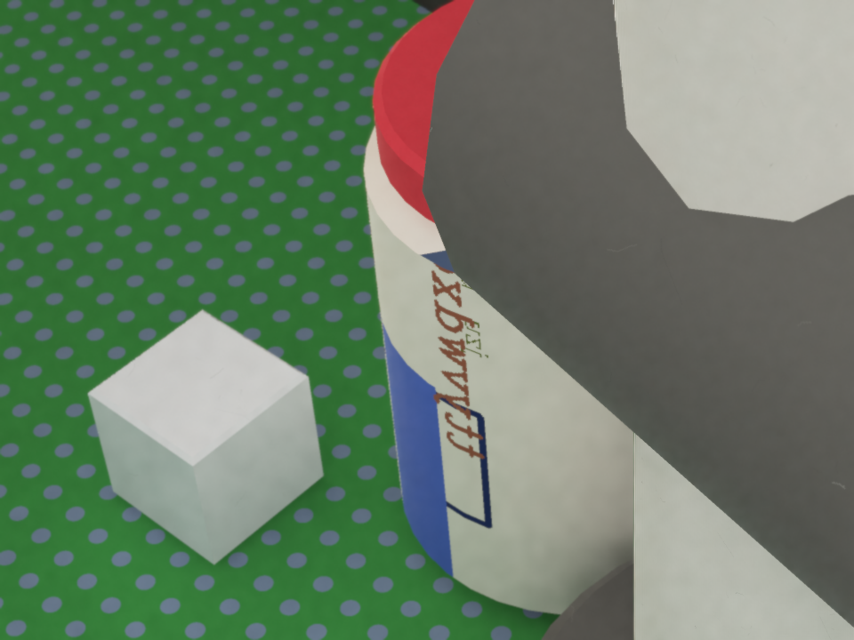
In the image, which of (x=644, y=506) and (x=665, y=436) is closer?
(x=665, y=436)

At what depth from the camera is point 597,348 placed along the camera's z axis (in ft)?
1.01

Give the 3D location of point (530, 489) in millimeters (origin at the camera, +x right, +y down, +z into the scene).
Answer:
(23, 37, 449)

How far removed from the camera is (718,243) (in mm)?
280

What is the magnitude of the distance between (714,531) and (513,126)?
74mm

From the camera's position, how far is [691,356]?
0.29 metres

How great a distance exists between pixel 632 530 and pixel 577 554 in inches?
0.54

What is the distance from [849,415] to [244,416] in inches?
9.58

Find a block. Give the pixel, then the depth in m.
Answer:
[208, 435], 0.483 m

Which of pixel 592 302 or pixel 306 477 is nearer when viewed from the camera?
pixel 592 302

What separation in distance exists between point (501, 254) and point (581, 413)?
11.8 centimetres

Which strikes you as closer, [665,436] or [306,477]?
[665,436]

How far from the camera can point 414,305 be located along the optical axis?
43.1 centimetres

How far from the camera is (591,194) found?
0.971ft

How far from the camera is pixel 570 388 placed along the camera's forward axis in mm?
426

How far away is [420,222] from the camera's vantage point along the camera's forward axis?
1.377 feet

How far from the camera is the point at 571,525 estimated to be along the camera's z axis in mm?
455

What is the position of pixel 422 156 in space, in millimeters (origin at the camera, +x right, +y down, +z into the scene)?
(-1, -33, 410)
